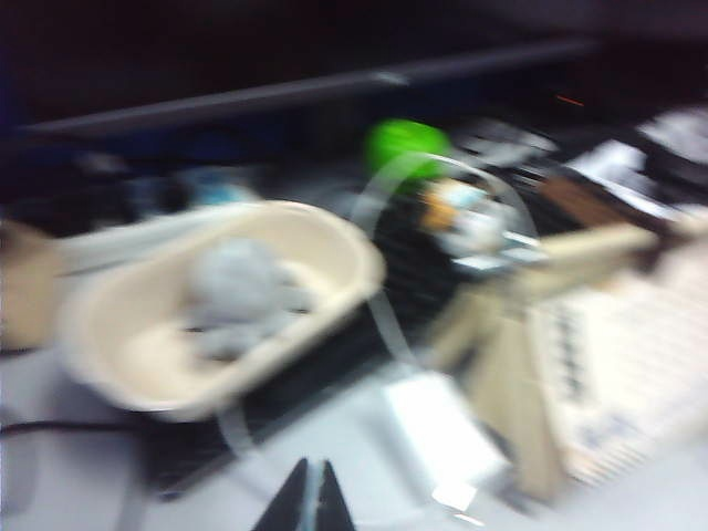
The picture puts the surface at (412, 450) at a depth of 31.0 centimetres.
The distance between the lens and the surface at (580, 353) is 28.6 centimetres.
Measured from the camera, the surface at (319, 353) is 35.0 centimetres away.
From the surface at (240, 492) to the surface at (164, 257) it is 15.7 centimetres.
